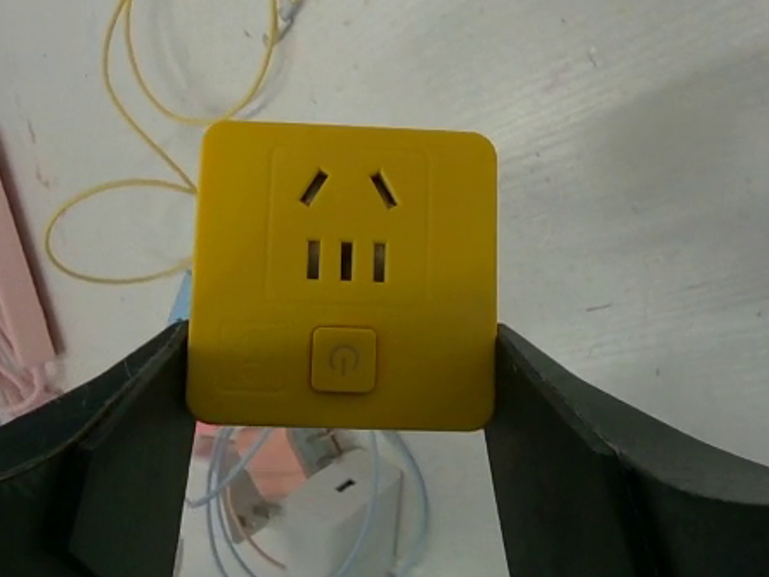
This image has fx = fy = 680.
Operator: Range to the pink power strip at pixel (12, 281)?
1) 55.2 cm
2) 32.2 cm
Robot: 1)
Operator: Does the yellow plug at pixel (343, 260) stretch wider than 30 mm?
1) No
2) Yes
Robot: 2)
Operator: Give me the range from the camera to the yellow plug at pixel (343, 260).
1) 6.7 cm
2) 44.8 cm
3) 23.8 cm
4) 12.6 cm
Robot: 4)
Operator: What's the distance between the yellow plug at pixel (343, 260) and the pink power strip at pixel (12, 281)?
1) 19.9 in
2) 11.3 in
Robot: 1)
